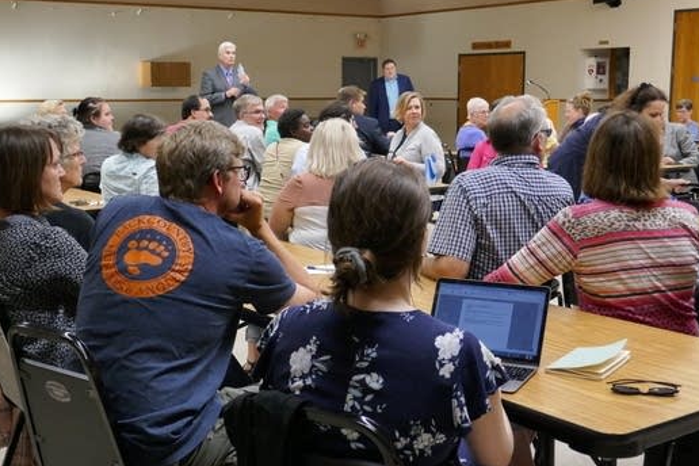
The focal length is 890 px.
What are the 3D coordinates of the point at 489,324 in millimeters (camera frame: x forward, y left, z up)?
(2145, -339, -221)

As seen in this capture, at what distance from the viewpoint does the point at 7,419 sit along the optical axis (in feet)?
10.1

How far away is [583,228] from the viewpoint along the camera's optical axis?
256cm

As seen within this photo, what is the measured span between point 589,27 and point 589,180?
36.3ft

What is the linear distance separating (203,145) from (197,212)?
204 mm

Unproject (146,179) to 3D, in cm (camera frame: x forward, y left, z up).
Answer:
(490, 112, 30)

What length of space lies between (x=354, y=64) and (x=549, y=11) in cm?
394

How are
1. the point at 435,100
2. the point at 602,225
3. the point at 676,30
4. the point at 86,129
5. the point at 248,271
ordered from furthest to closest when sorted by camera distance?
1. the point at 435,100
2. the point at 676,30
3. the point at 86,129
4. the point at 602,225
5. the point at 248,271

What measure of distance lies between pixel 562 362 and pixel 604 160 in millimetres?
747

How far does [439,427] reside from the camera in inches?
61.3

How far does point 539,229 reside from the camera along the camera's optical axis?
2.94 metres

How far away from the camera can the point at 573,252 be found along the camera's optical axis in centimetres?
259

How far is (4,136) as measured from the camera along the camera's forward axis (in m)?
2.74

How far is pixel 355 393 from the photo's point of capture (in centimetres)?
157

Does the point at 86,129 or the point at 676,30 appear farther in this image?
the point at 676,30

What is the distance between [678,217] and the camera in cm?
258

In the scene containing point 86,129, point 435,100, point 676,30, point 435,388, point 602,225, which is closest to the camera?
point 435,388

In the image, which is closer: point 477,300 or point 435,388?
point 435,388

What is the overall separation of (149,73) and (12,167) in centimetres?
1135

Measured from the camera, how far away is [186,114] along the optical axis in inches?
311

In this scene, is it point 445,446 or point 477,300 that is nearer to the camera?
point 445,446

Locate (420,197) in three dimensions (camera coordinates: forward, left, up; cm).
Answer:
(163, -13, 7)

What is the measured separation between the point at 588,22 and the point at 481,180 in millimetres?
10886
